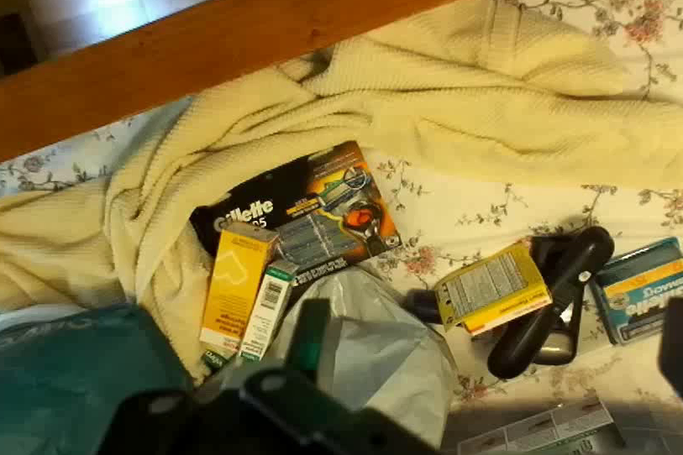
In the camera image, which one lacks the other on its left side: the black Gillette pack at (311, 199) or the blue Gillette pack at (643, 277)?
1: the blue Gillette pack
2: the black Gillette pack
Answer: 2
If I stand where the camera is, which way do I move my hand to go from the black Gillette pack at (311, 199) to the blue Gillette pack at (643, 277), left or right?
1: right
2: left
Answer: 1
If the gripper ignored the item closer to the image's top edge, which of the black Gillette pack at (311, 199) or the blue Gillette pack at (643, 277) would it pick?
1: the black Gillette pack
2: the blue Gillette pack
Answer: 2
